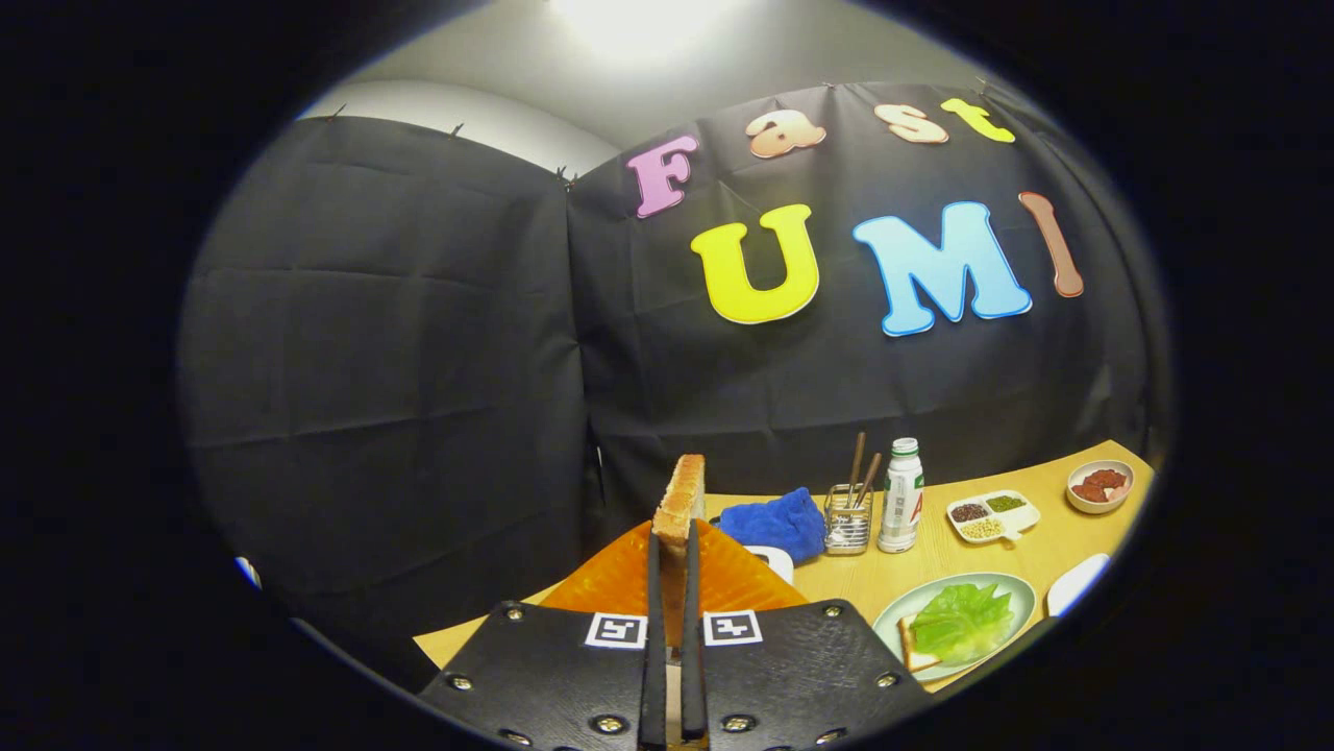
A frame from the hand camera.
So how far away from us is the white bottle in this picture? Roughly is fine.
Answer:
37 centimetres
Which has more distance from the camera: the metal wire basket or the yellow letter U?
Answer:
The yellow letter U
